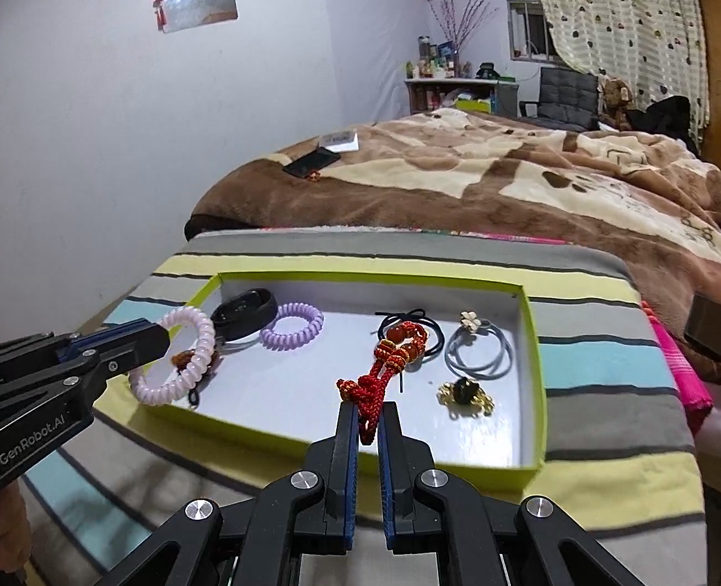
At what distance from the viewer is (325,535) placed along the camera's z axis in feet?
0.191

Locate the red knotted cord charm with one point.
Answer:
(386, 369)

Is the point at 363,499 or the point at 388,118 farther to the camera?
the point at 388,118

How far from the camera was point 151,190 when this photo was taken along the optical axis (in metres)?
1.247

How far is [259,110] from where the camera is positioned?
1.504 metres

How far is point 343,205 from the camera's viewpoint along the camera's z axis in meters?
0.641

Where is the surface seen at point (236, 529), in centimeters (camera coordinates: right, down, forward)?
(-2.9, 5.2, 5.9)

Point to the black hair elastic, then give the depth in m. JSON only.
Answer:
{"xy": [441, 337], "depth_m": 0.242}

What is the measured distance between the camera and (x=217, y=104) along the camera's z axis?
132.5 cm

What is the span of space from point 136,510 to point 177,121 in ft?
5.114

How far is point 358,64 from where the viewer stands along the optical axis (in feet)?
6.023

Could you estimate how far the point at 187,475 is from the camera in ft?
0.569

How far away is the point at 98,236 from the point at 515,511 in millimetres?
1597

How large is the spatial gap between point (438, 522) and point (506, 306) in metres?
0.213

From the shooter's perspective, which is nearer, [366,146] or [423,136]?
[366,146]

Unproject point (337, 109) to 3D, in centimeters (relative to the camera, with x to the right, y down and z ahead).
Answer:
(-14.1, -112.9, 186.7)

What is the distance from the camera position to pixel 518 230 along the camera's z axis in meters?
0.529

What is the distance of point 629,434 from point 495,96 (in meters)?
2.384
